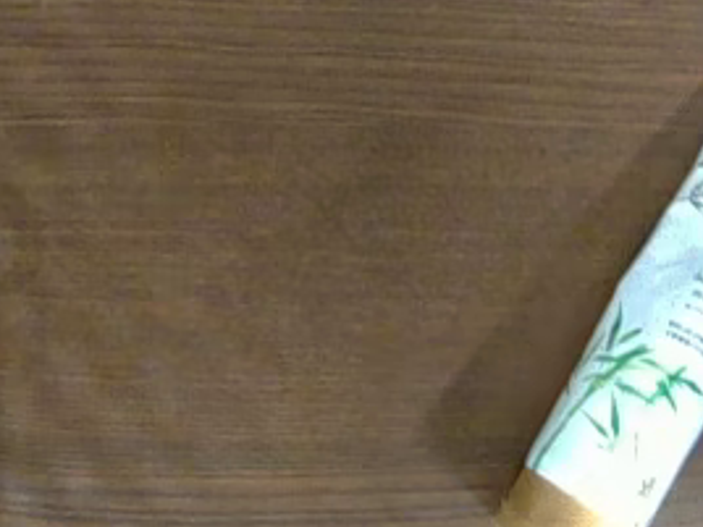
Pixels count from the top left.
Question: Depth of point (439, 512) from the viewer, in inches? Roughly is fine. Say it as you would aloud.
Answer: fourteen inches

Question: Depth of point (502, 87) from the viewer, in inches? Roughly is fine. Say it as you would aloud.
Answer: fourteen inches

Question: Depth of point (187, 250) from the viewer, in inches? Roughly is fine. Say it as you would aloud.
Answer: fourteen inches

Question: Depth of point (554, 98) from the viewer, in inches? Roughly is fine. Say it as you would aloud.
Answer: fourteen inches

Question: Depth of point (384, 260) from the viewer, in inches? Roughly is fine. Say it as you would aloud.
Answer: fourteen inches

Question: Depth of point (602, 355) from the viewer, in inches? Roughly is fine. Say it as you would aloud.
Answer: thirteen inches

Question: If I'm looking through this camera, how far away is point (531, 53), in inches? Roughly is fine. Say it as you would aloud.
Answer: fourteen inches

